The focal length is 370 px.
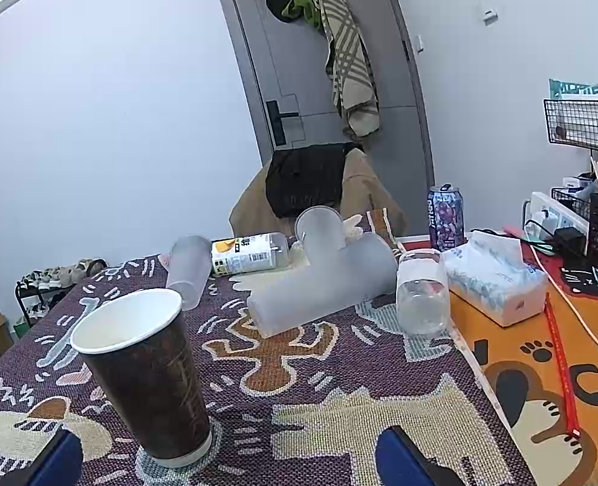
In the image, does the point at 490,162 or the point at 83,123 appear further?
the point at 83,123

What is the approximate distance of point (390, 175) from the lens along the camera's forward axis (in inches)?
75.56

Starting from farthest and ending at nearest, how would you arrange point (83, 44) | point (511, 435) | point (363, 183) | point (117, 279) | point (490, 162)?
point (83, 44), point (490, 162), point (363, 183), point (117, 279), point (511, 435)

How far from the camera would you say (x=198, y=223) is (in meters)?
1.971

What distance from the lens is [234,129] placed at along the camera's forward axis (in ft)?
6.026

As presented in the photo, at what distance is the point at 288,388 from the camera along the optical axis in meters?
0.342

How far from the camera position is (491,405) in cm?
26.9

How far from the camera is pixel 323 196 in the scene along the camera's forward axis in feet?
3.750

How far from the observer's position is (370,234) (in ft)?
1.601

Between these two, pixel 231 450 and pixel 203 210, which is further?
pixel 203 210

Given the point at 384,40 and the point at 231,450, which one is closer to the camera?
the point at 231,450

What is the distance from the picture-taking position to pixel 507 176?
1.164 meters

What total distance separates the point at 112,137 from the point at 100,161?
15.5 cm

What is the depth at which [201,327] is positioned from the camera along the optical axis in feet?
1.604

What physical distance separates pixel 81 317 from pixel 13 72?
6.646ft

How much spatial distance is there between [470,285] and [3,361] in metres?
0.685

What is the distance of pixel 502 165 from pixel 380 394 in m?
1.173

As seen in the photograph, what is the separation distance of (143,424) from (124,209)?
1.917 metres

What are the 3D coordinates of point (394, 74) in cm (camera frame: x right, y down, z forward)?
(52.4, -89.3, 176.5)

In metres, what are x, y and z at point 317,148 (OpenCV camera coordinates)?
(0.068, -0.309, 1.190)

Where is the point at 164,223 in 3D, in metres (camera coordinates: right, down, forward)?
(-0.732, -0.121, 1.960)

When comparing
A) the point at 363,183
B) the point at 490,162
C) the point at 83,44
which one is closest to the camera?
the point at 363,183

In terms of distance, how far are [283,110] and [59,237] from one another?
4.909 feet
